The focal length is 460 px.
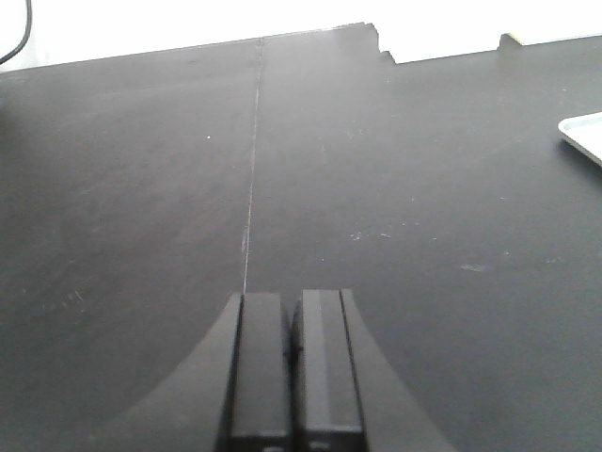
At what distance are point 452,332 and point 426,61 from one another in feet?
1.399

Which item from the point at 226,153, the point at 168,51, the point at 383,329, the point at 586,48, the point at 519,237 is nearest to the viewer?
the point at 383,329

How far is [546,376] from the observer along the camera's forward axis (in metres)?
0.231

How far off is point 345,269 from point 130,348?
14.3cm

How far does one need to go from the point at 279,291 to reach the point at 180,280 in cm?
7.3

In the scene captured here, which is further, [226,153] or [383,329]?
[226,153]

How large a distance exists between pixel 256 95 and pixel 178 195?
21.6 centimetres

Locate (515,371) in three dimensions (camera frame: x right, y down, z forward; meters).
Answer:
(0.114, 0.083, 0.236)

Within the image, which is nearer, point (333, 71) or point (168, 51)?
point (333, 71)

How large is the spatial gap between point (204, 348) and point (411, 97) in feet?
1.544

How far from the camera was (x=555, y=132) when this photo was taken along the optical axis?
1.357ft

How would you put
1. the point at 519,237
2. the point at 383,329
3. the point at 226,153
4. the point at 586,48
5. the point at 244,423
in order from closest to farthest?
the point at 244,423, the point at 383,329, the point at 519,237, the point at 226,153, the point at 586,48

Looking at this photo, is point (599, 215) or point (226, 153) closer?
point (599, 215)

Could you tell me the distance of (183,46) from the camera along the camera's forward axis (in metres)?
0.786

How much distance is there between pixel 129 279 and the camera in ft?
1.079

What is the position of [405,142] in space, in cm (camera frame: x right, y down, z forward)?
(10.7, -6.0, 43.3)

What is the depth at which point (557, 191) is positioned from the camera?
346mm

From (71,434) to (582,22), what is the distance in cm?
67.0

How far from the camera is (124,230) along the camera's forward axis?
1.238 ft

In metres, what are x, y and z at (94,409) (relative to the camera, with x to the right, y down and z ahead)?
(-0.106, 0.109, 0.249)

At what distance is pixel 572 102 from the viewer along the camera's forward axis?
1.494 feet

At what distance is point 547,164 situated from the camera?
37.6cm

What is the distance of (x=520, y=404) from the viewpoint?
22.2cm
